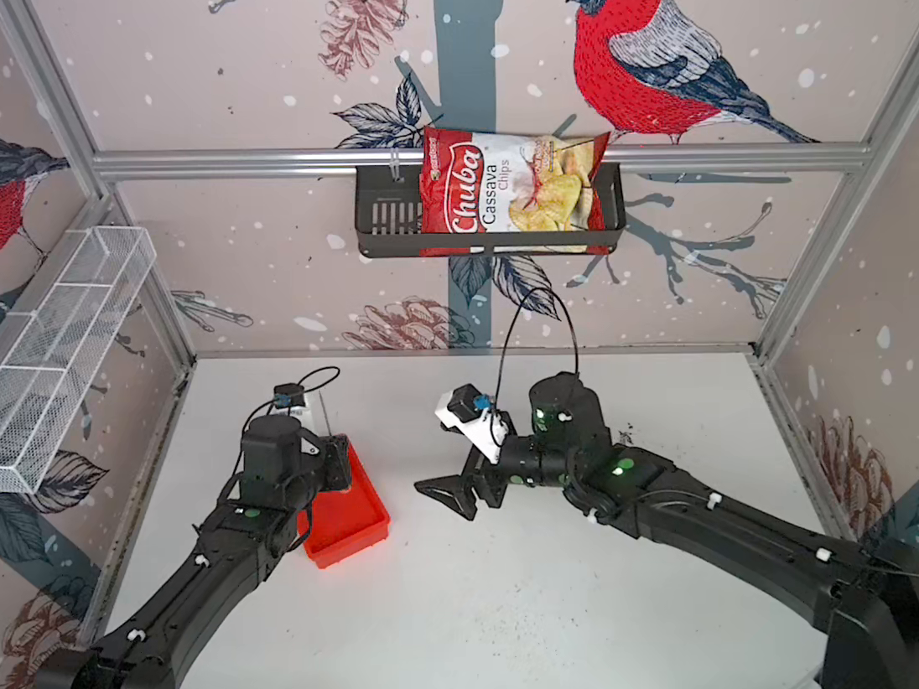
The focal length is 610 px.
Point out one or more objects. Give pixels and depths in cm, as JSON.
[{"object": "white wire mesh basket", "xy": [60, 345], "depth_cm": 81.5}]
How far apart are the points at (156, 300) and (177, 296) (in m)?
0.043
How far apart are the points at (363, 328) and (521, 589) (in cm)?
60.9
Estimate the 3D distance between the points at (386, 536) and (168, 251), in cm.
63.3
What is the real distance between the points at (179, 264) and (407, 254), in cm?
45.4
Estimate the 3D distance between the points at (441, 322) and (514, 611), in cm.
58.6
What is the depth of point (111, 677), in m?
0.443
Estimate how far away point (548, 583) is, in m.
0.920
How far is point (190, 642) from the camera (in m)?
0.489
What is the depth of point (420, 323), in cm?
123.0
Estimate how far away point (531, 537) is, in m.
0.969
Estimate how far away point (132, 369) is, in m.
1.129
